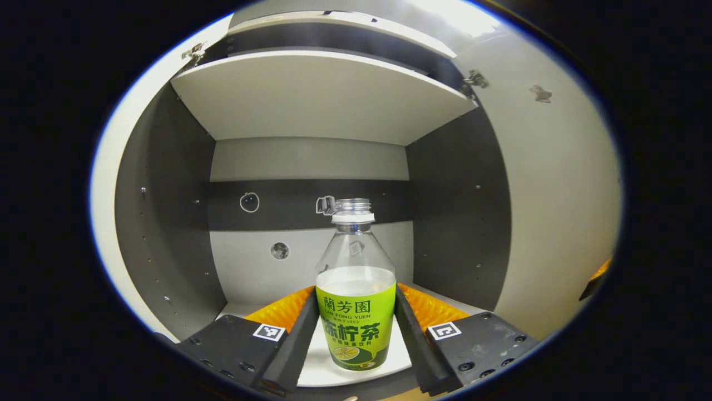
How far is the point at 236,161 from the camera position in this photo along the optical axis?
12.67 inches

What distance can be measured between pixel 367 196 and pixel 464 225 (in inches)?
8.91

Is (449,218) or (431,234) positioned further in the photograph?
(431,234)

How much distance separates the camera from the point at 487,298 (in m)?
0.21

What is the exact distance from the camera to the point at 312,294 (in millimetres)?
121

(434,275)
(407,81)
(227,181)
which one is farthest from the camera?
(434,275)

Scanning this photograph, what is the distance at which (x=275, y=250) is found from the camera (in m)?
0.33

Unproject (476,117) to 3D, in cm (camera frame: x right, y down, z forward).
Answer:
(22.4, -17.7, 23.8)

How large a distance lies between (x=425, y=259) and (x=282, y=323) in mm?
403

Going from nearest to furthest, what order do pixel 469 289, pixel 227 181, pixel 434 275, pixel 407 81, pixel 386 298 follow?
pixel 386 298 → pixel 407 81 → pixel 469 289 → pixel 227 181 → pixel 434 275

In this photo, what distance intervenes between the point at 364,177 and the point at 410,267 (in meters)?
0.30

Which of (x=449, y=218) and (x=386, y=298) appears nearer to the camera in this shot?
(x=386, y=298)

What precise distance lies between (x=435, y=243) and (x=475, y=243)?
0.12 metres

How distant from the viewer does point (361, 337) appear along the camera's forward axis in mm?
96

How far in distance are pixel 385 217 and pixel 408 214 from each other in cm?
7.2

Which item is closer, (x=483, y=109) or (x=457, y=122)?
(x=483, y=109)

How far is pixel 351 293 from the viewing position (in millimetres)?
98

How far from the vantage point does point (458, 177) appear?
1.014 feet

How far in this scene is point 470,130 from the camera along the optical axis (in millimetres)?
259

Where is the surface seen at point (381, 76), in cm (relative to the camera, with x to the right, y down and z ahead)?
(3.7, -20.4, 19.1)

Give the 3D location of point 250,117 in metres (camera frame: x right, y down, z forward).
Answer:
(-0.197, -0.180, 0.256)

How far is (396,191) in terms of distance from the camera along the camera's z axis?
17.61 inches

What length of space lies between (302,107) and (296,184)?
0.18 meters
